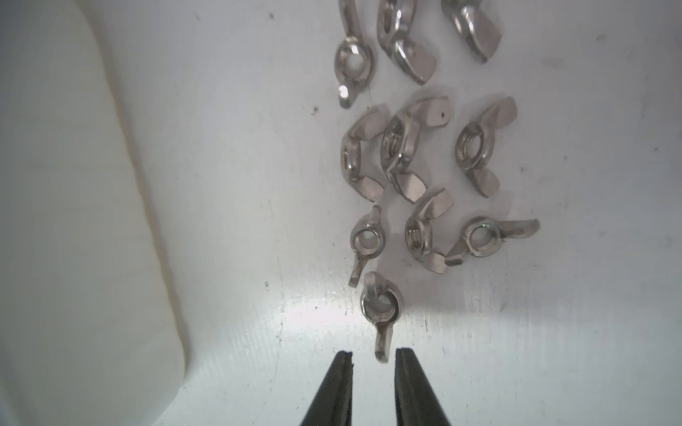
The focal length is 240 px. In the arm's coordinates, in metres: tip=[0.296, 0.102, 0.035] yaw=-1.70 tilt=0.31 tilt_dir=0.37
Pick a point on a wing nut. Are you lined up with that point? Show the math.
Wing nut: pixel (380, 307)
Going straight down, the gripper lands at: (365, 322)
Error right in the picture ≈ 0.007 m
Error up in the picture ≈ 0.008 m
Picture right, in the arm's axes = (cos(yaw), sin(yaw)) = (cos(-1.70), sin(-1.70)) = (-0.129, -0.992)
Picture up, in the arm's axes = (-sin(yaw), cos(yaw)) = (0.992, -0.129)
Move = error right × picture right + error up × picture up = 0.007 × (-0.129, -0.992) + 0.008 × (0.992, -0.129) = (0.007, -0.008) m
Goal = tip + move = (0.296, 0.102) + (0.007, -0.008) = (0.303, 0.094) m
Length of the move = √(0.007² + (-0.008)²) = 0.011 m
Lined up (within 0.02 m)? 0.011 < 0.02, so yes
